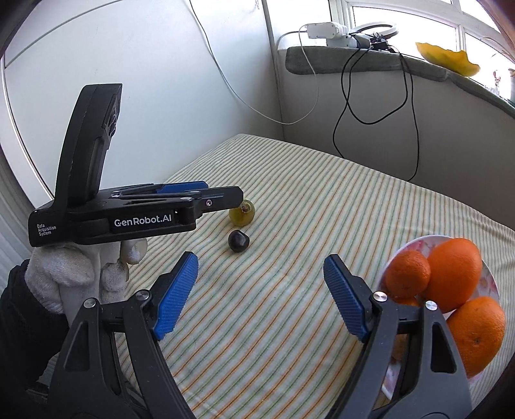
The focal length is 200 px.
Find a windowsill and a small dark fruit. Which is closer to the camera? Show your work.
Windowsill: at (326, 60), depth ≈ 37.5 cm
Small dark fruit: at (238, 240), depth ≈ 21.5 cm
Depths: 21.5 < 37.5
Closer: small dark fruit
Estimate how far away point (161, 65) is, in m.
0.269
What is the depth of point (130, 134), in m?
0.286
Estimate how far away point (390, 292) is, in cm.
12.0
